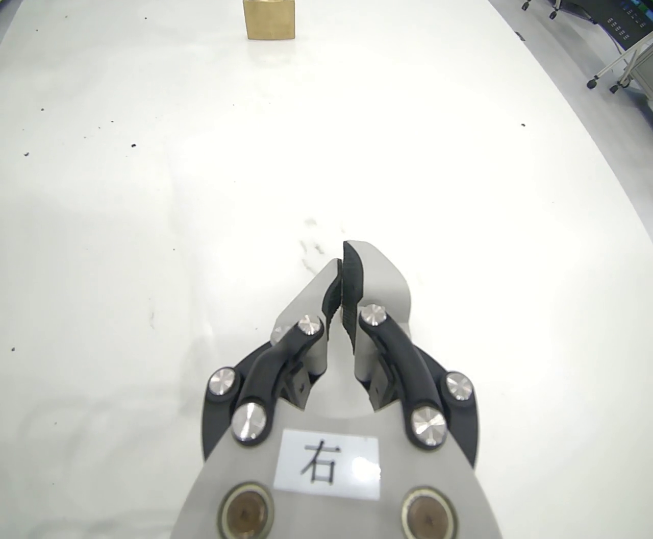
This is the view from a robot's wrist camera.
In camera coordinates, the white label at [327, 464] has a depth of 5.0 cm.
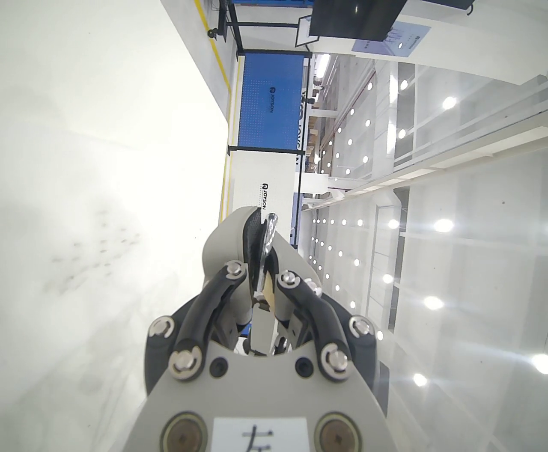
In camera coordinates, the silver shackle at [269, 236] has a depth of 11.5 cm.
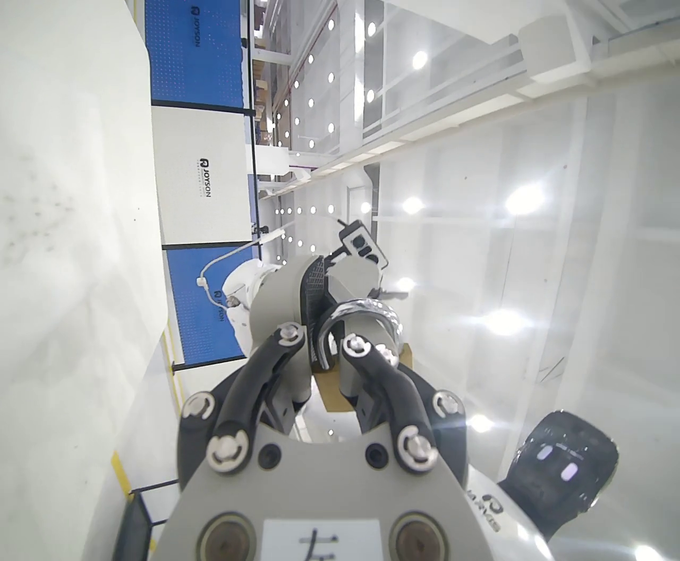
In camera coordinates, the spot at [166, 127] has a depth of 237.9 cm.
